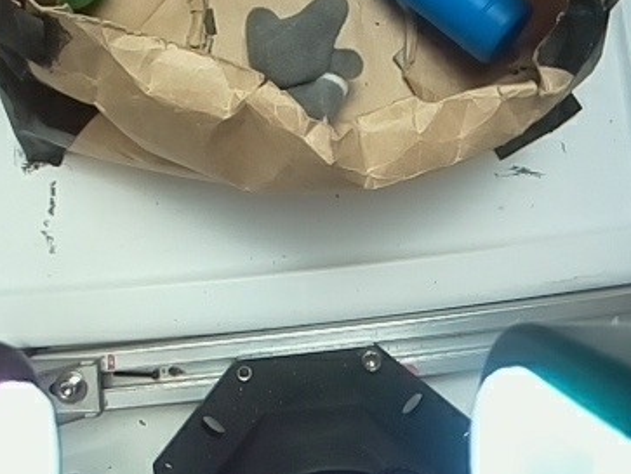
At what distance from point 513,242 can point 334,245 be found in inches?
3.61

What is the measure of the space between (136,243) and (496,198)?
0.186m

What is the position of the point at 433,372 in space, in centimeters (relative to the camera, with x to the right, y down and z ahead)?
(6.0, 6.8, 30.4)

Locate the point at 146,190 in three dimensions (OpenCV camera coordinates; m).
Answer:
(-0.086, -0.023, 0.287)

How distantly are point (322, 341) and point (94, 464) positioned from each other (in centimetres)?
13.3

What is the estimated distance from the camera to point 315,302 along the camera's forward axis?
0.976 ft

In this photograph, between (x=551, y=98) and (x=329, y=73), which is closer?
(x=551, y=98)

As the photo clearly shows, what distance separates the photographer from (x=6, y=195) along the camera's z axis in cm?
28.0

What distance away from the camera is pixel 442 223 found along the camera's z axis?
0.302m

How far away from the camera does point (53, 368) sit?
0.285 m

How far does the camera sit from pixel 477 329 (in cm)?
30.6

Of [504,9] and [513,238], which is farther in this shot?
[513,238]

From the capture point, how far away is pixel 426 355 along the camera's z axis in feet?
0.995

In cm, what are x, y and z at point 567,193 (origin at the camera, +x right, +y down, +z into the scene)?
(13.0, -2.2, 30.8)

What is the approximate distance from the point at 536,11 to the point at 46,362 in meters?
0.288

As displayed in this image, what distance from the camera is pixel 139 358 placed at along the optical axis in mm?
291

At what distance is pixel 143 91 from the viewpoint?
17.5cm

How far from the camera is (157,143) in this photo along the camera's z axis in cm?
19.6

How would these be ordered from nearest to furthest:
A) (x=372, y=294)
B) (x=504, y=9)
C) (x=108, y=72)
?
1. (x=108, y=72)
2. (x=504, y=9)
3. (x=372, y=294)

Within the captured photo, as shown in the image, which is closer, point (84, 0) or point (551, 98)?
point (551, 98)

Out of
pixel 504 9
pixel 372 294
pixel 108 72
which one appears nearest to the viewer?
pixel 108 72

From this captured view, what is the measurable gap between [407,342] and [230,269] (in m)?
0.097

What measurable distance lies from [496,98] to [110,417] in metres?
0.237
